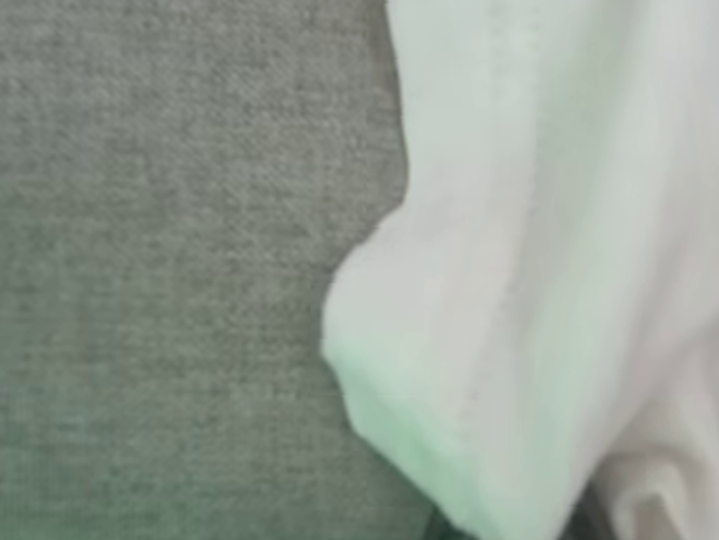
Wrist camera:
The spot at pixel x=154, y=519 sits 9.4 centimetres from the camera.
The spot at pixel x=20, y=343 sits 9.7 centimetres from the camera.
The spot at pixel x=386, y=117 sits 10.7 centimetres from the camera.
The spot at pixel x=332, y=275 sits 10.2 centimetres from the camera.
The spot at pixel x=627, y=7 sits 10.2 centimetres from the camera.
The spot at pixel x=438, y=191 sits 9.9 centimetres from the camera.
